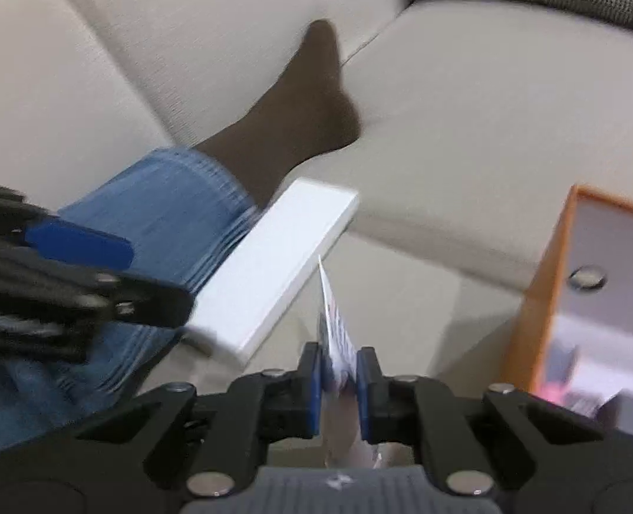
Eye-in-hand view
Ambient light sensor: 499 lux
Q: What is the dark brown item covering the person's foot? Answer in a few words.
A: A sock
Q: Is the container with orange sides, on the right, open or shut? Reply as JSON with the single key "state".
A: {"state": "open"}
Q: How much distance separates the camera from the sofa at <497, 137>? Reply in plain English.
A: The range from the camera to the sofa at <497, 137> is 427 millimetres.
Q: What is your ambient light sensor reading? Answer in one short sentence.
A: My ambient light sensor reads 499 lux.
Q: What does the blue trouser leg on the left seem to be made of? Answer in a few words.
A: Denim fabric
